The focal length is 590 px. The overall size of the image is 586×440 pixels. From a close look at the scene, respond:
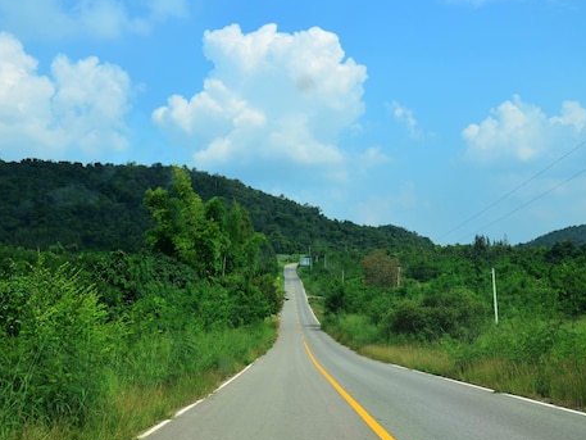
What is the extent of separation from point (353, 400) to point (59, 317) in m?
7.28

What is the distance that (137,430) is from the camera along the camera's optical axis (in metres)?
9.98

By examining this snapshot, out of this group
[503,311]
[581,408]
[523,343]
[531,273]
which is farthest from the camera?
[531,273]

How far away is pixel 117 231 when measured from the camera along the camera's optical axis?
71.5 meters

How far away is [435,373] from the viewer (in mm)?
23377

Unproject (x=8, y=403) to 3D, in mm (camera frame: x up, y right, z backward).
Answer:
(-2395, -3719, -7739)

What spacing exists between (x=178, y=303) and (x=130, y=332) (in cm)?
1018

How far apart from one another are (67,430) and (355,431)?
4404 millimetres

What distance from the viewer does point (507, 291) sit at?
57862 millimetres

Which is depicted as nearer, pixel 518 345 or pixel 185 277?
pixel 518 345

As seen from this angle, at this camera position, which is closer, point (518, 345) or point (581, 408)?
point (581, 408)

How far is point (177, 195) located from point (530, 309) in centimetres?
2909

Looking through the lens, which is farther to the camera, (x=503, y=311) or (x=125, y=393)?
(x=503, y=311)

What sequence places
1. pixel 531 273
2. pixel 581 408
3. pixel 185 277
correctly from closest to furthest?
pixel 581 408, pixel 185 277, pixel 531 273

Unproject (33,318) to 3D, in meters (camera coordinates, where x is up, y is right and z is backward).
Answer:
(-1.67, -4.38, -9.99)

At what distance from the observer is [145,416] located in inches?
424

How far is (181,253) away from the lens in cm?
4811

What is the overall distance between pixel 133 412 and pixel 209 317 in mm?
21739

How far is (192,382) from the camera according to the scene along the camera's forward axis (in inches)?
679

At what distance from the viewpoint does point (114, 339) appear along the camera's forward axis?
1423cm

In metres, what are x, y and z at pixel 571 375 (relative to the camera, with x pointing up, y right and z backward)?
(-3.48, 6.24, -13.19)

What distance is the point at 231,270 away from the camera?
206 ft

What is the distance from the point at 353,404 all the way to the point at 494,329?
15.5 metres
